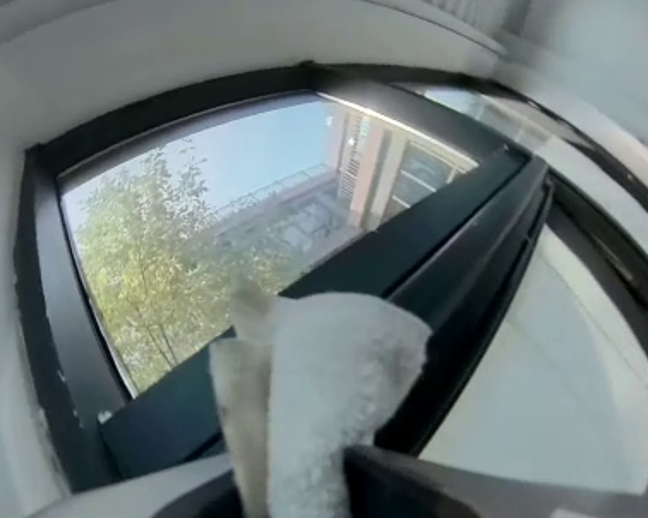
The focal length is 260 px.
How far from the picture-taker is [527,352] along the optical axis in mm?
329

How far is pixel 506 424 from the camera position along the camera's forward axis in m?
0.249

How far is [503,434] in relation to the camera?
0.785 ft

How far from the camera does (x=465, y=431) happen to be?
0.771 ft

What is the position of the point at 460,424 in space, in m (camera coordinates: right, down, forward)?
(0.160, 0.177, 0.239)

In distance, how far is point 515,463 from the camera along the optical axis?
0.217 metres

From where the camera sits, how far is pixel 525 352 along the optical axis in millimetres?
328

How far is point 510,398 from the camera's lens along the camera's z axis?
0.273 m

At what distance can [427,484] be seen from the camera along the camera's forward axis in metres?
0.054

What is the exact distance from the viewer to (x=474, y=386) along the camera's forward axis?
272 millimetres
